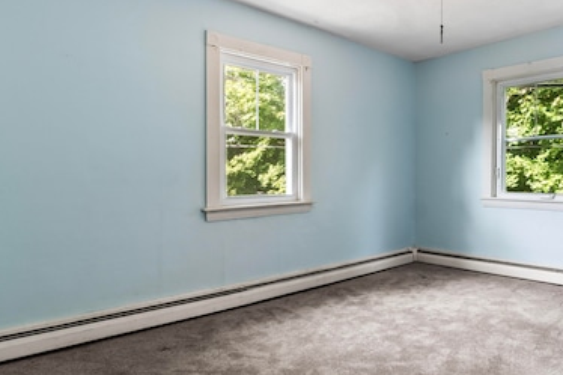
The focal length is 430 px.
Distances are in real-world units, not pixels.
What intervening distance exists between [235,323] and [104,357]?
0.88 meters

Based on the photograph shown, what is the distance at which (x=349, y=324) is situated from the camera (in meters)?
3.11

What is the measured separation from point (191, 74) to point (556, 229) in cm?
366

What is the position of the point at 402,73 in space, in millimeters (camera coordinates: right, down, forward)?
(1526, -1430, 5231)

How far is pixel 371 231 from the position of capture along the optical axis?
4.86m

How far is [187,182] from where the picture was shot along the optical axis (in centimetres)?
354

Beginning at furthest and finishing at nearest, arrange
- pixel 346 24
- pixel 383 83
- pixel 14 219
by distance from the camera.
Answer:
1. pixel 383 83
2. pixel 346 24
3. pixel 14 219

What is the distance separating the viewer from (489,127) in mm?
4500

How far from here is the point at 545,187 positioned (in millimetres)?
4089

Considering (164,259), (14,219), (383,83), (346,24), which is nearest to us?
(14,219)

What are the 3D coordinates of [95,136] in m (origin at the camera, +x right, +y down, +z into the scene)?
(-1.20, -0.34, 3.14)

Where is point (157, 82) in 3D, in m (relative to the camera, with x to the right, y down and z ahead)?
(-0.88, -0.77, 3.40)

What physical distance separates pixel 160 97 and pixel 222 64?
64 cm

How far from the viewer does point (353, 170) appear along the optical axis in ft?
15.3

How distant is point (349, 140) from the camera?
183 inches

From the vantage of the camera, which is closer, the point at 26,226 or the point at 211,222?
the point at 26,226

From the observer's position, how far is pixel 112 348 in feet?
9.58

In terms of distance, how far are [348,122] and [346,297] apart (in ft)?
6.16

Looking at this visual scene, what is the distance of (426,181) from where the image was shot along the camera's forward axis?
5210 millimetres

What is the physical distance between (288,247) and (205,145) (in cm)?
123

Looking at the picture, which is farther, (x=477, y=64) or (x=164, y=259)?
(x=477, y=64)

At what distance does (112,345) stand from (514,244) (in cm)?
379
